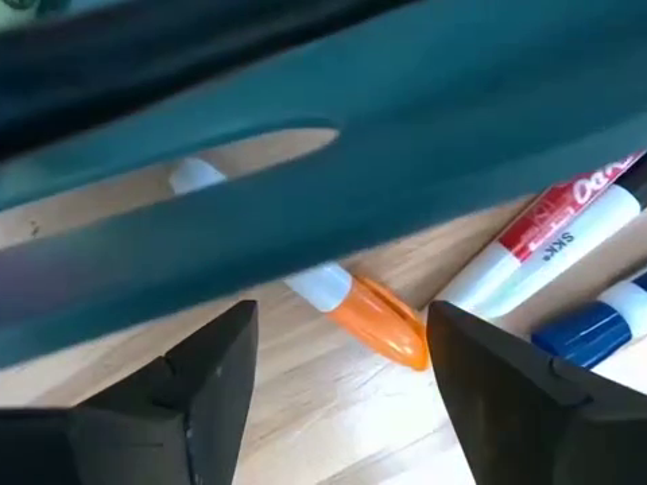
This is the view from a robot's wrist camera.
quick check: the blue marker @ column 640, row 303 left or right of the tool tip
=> Right.
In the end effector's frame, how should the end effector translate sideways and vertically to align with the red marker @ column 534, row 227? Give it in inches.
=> 2.0 in to the right / 0.8 in up.
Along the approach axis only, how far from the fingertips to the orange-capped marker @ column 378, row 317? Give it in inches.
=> 0.3 in.
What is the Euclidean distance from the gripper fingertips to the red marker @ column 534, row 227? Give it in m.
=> 0.057 m.
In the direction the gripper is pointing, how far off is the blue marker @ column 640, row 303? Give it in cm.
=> 2.0 cm.
